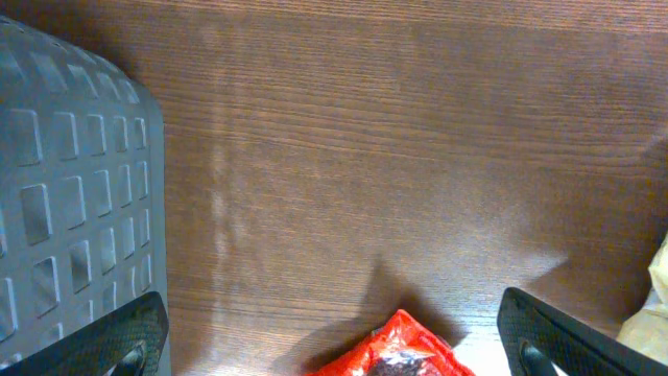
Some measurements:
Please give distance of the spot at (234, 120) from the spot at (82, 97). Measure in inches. about 4.4 in
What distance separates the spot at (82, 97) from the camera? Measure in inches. about 7.3 in
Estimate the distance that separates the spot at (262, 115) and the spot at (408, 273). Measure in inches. about 7.2 in
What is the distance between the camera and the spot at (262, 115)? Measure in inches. about 11.0 in
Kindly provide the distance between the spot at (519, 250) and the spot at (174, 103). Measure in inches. about 12.4 in
